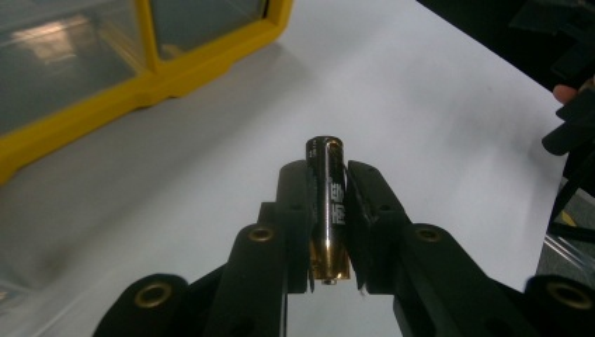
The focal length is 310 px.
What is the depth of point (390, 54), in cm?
34.9
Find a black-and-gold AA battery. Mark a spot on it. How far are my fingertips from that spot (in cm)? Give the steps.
Where the fingertips would meet: pixel (323, 188), depth ~ 11.4 cm
Black-and-gold AA battery: pixel (329, 257), depth ~ 8.6 cm
Forward = object depth - fingertip depth = 8.6 - 11.4 = -2.8 cm
Right of the fingertips ~ -0.1 cm
Down from the fingertips ~ 1.8 cm
Distance = sqrt(forward**2 + right**2 + down**2) = sqrt((-2.8)**2 + (-0.1)**2 + 1.8**2) = 3.3 cm
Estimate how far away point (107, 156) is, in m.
0.201
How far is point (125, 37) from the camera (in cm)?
18.2
